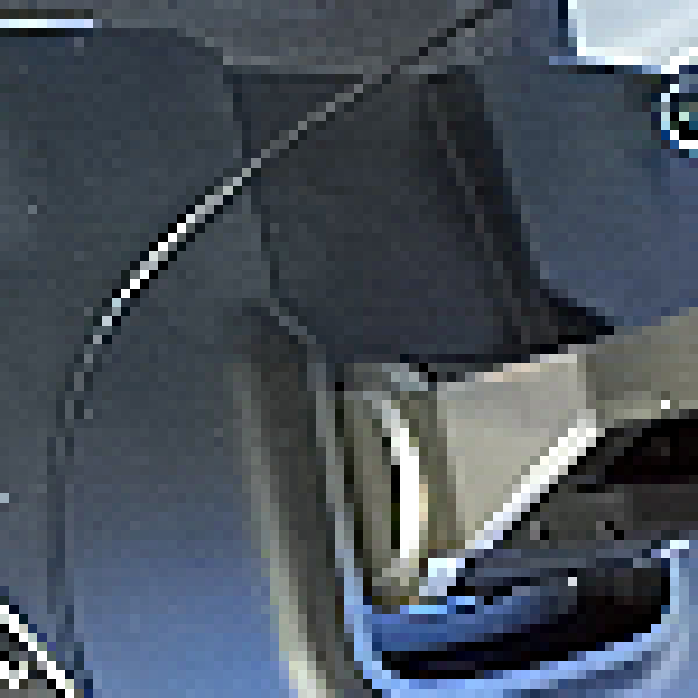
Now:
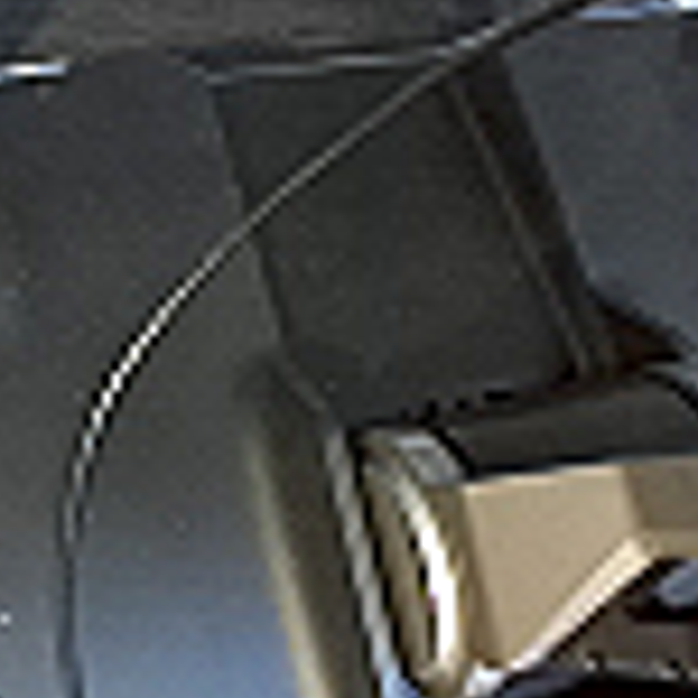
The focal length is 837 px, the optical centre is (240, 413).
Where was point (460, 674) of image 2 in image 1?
[415, 579]
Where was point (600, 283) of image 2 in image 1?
[550, 281]
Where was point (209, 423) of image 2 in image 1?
[202, 350]
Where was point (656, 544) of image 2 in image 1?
[608, 414]
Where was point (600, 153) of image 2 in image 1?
[555, 172]
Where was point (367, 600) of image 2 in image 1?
[338, 513]
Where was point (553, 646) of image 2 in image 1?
[509, 525]
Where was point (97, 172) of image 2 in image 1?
[118, 119]
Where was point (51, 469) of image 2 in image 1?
[53, 374]
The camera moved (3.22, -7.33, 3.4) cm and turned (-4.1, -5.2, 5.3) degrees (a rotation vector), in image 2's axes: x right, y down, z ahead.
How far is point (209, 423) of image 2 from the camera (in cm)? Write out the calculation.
In image 1: (202, 350)
Lens distortion: small
With the camera's turn undone = (202, 350) rotated by (4.1, 5.2, -5.3) degrees = (269, 290)
Shift in y = 290 − 423 = -133 px
Pixels from centre = 290 − 413 = -123 px
Depth = (focal length × move down − pixels from centre × move ahead) ÷ shift = (837 × (-7.33) − (-123) × 3.4) ÷ (-133) = (-6135.21 − (-418.2)) ÷ (-133) = -5717.01 ÷ (-133) = 43.0 cm
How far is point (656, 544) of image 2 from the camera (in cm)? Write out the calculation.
In image 1: (608, 414)
Lens distortion: small
With the camera's turn undone = (608, 414) rotated by (4.1, 5.2, -5.3) degrees = (700, 313)
Shift in y = 313 − 544 = -231 px
Pixels from centre = 313 − 413 = -100 px
Depth = (focal length × move down − pixels from centre × move ahead) ÷ shift = (837 × (-7.33) − (-100) × 3.4) ÷ (-231) = (-6135.21 − (-340)) ÷ (-231) = -5795.21 ÷ (-231) = 25.1 cm
